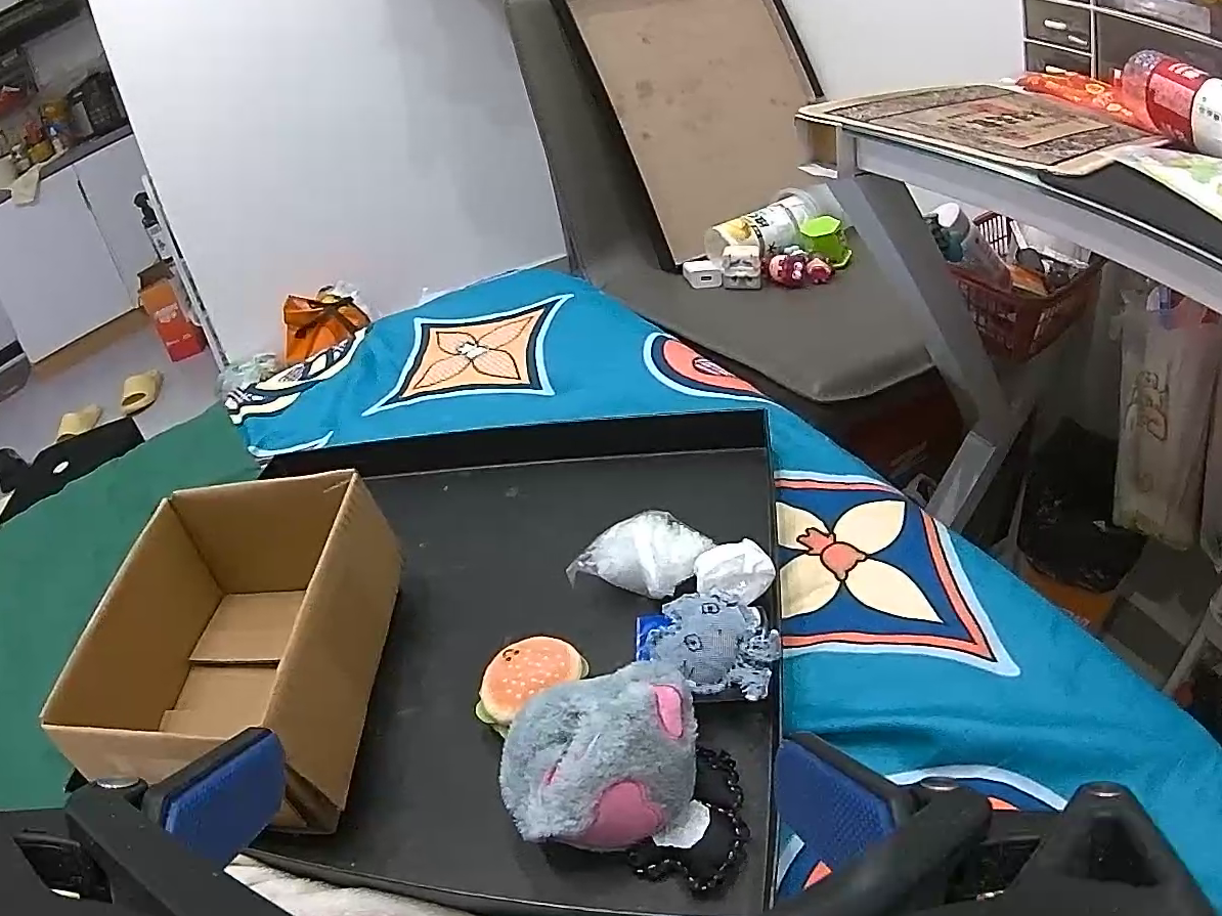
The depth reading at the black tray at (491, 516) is 0.551 meters.
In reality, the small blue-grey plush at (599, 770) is 0.089 meters wide.
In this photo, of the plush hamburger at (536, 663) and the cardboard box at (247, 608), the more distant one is the cardboard box.
